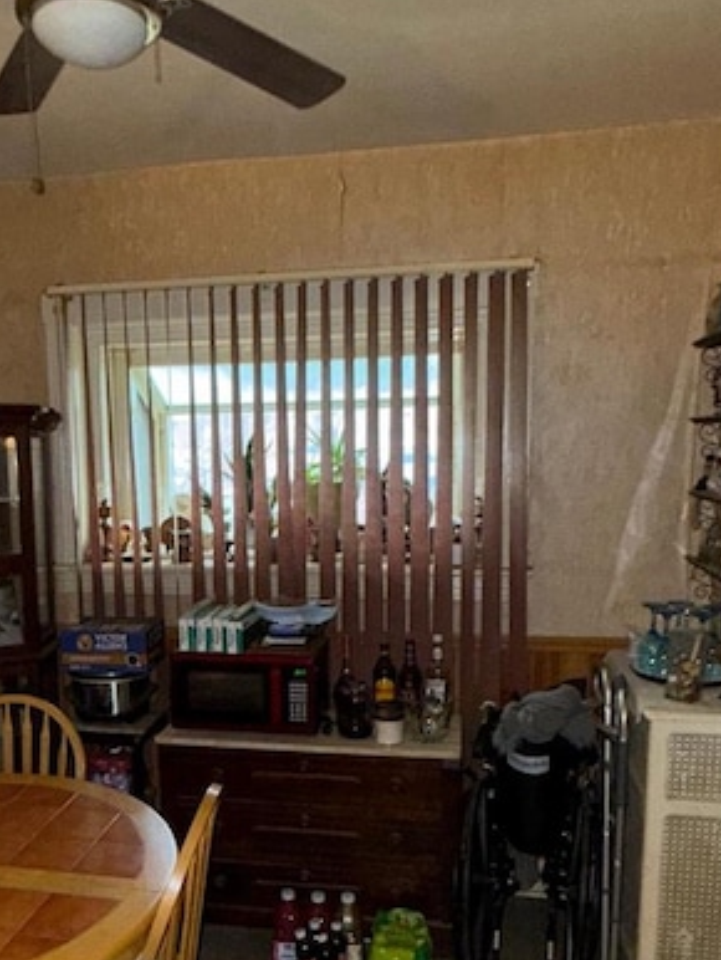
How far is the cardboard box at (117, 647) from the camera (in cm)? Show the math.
Endpoints: (58, 644), (162, 644)
True span ≈ 39.1 cm
Span in pixels = 162 − 58 = 104 px
Focal length ≈ 870 px
Depth = focal length × true span ÷ span in pixels = 870 × 39.1 ÷ 104 = 327.1 cm
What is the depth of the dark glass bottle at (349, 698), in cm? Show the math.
Endpoints: (348, 656), (352, 740)
True span ≈ 29.7 cm
Span in pixels = √((352 − 348)² + (740 − 656)²) = 84 px
Depth = focal length × true span ÷ span in pixels = 870 × 29.7 ÷ 84 = 307.6 cm
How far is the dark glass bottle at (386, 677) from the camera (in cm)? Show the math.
Endpoints: (384, 645), (387, 718)
True span ≈ 25.4 cm
Span in pixels = √((387 − 384)² + (718 − 645)²) = 73 px
Depth = focal length × true span ÷ span in pixels = 870 × 25.4 ÷ 73 = 302.7 cm
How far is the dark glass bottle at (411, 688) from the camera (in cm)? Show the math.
Endpoints: (412, 638), (411, 728)
True span ≈ 33.7 cm
Span in pixels = √((412 − 411)² + (728 − 638)²) = 90 px
Depth = focal length × true span ÷ span in pixels = 870 × 33.7 ÷ 90 = 325.8 cm
